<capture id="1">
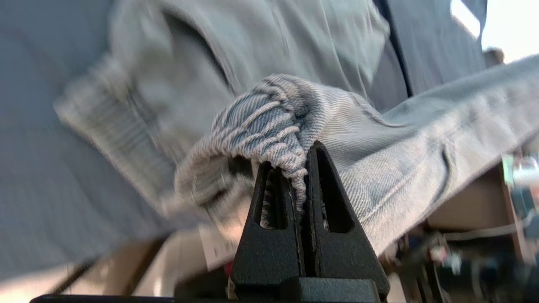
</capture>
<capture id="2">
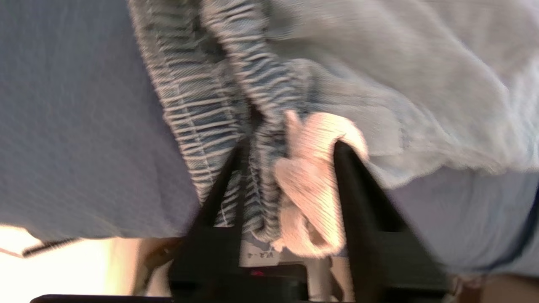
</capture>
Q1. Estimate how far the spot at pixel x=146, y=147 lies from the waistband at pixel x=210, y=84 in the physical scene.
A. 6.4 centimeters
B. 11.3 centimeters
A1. A.

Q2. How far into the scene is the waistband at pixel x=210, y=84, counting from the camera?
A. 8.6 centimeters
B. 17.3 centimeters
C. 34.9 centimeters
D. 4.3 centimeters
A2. B.

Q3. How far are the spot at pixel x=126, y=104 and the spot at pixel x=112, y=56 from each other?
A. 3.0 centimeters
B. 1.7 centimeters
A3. A.

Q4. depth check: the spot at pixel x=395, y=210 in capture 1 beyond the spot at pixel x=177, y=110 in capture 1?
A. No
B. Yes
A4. A.

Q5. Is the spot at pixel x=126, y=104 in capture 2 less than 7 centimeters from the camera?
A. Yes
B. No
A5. B.

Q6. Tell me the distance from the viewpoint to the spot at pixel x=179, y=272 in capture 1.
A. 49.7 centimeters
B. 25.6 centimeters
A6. A.

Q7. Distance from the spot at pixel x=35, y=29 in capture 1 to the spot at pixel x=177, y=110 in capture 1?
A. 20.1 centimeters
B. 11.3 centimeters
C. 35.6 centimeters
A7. B.

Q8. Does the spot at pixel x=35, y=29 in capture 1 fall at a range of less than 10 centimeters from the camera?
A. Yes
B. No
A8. B.

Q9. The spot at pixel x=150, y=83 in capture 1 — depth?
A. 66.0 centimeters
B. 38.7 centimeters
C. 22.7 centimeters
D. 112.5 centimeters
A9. C.

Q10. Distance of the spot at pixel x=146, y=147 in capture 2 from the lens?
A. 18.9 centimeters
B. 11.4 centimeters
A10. A.

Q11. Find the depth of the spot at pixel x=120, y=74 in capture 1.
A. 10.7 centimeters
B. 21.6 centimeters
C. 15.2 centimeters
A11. B.

